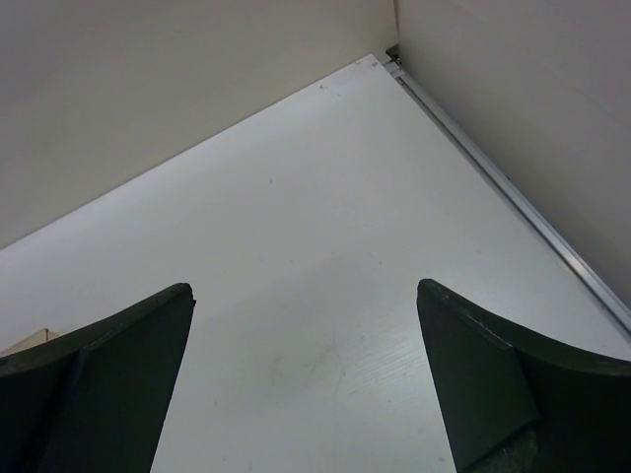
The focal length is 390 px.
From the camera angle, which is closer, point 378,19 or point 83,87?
point 83,87

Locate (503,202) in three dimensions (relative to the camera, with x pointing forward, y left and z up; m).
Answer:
(0.505, -0.242, 0.048)

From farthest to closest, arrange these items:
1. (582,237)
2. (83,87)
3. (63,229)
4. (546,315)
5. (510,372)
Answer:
(63,229) → (83,87) → (582,237) → (546,315) → (510,372)

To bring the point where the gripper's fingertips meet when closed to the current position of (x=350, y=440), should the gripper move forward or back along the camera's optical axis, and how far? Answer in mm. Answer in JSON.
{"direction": "forward", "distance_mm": 267}

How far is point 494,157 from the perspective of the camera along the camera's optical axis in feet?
1.86

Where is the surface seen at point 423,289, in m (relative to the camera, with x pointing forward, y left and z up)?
(0.141, -0.038, -0.018)

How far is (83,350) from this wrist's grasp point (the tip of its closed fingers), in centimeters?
8.0

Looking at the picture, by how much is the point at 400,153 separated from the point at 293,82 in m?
0.25

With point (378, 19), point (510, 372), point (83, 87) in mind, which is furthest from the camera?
point (378, 19)

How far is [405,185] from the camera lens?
0.56 m

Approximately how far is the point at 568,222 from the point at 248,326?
422mm

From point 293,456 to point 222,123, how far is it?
1.813ft

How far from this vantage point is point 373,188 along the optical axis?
0.57 m

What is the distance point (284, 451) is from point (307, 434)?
0.103 ft

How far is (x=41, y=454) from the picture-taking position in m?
0.07

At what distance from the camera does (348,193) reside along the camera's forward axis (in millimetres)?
575

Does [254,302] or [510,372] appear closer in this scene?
[510,372]

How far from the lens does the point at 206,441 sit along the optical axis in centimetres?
45.6

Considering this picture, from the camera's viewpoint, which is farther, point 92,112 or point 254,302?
point 92,112

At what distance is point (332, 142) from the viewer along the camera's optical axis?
2.081 ft

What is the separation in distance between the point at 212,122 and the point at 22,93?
277 mm

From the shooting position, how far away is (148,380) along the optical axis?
0.11 metres

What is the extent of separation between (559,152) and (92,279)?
0.69 meters

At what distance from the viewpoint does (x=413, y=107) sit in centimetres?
62.4

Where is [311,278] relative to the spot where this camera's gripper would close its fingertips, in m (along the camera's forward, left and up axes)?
(0.376, 0.003, -0.033)

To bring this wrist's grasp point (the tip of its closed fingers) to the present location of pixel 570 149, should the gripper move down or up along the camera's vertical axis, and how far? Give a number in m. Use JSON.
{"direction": "up", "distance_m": 0.115}

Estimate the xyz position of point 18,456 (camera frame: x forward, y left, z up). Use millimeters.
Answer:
(66, 51, -37)
